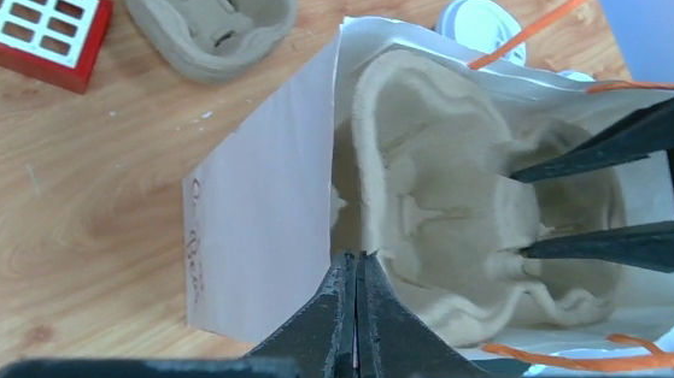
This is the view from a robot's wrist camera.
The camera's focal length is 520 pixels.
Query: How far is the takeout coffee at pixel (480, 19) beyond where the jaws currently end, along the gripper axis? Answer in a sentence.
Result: Depth-wise, along the approach, the takeout coffee at pixel (480, 19) lies in front of the fingers by 32 centimetres.
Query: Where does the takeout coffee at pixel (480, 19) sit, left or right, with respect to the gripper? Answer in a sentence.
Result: With the gripper as reference, the takeout coffee at pixel (480, 19) sits to the right.
